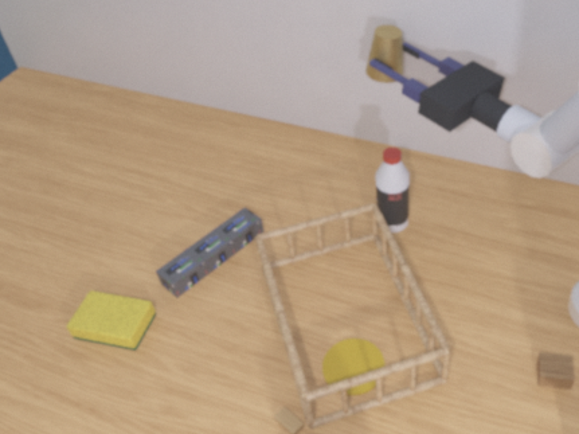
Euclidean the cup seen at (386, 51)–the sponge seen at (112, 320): 602mm
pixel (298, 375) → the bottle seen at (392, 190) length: 352mm
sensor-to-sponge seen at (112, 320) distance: 1018mm
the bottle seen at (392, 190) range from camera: 1040mm
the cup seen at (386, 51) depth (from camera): 1031mm
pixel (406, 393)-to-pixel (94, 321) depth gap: 133mm
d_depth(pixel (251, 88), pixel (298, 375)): 494mm
